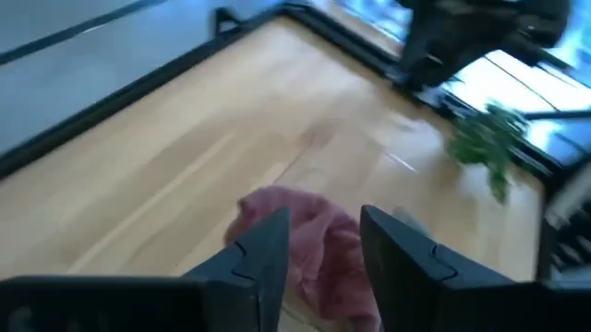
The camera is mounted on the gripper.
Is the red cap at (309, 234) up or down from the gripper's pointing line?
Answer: down
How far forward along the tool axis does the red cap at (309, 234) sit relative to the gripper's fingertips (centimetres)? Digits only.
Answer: 14.7
